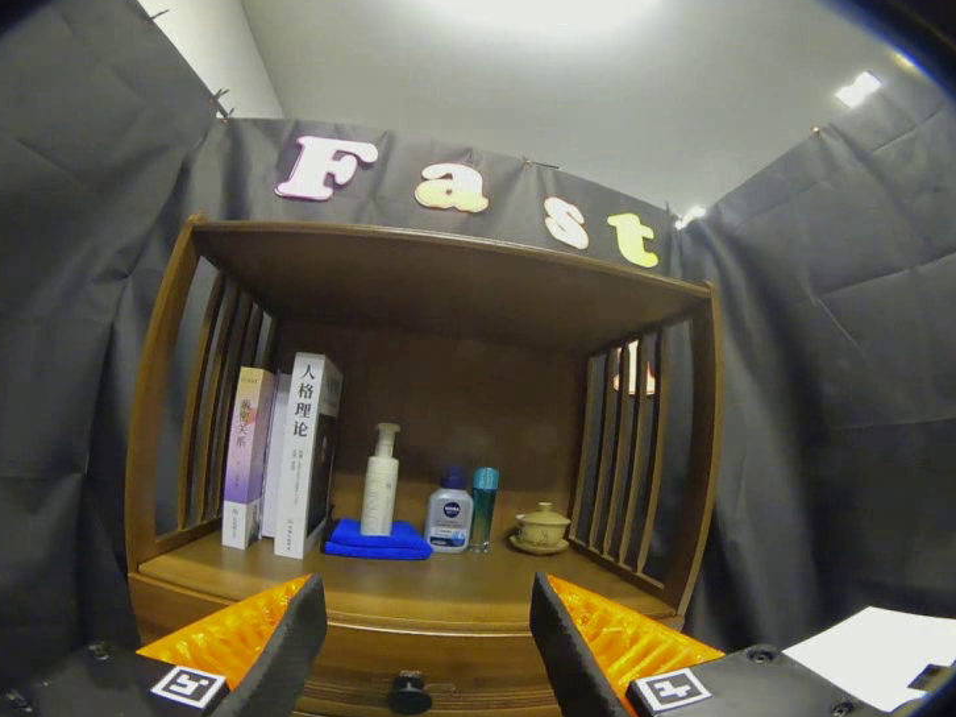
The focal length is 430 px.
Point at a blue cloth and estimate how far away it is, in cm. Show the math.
Pixel: (398, 546)
Edges: (330, 537), (425, 541)
Span in pixels = √((425 - 330)² + (541 - 537)²) = 95 px
Real span ≈ 11.8 cm
Distance from the camera = focal length × real span / span in pixels = 430 × 11.8 / 95 = 53.4 cm
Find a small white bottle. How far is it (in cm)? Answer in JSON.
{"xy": [381, 467], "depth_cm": 57.0}
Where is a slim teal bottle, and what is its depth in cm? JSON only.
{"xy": [486, 483], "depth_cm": 59.3}
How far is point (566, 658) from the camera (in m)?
0.10
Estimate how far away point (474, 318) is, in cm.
60.1
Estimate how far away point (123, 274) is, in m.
0.79
